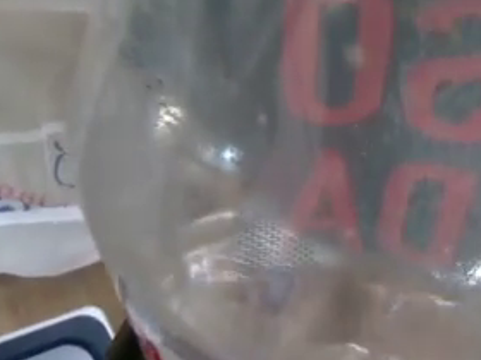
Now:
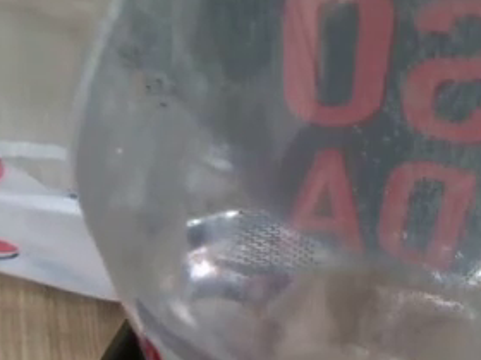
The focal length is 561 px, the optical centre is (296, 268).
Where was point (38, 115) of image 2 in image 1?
out of view
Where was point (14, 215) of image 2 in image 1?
out of view
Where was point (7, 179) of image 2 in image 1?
out of view
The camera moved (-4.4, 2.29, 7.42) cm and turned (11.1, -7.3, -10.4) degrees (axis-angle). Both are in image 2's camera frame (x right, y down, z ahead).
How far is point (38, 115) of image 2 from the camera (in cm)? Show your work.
Match in image 1: out of view, so can't triangulate
Depth: about 30.1 cm
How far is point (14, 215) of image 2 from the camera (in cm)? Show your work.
Match in image 1: out of view, so can't triangulate
Depth: about 15.9 cm
